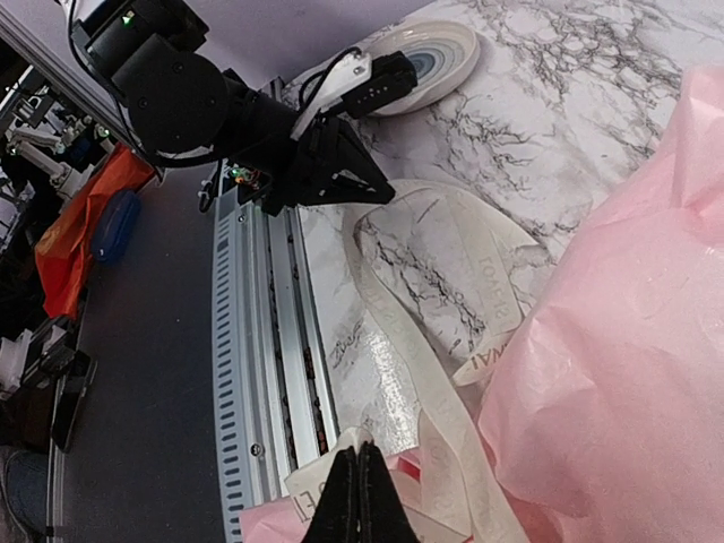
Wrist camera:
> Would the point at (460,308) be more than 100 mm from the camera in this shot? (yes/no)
yes
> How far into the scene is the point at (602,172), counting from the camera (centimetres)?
25.9 cm
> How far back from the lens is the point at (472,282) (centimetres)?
27.4 cm
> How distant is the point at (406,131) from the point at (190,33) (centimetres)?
24.1 cm
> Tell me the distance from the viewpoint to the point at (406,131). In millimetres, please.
393 mm
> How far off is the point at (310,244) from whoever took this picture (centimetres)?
37.9 cm
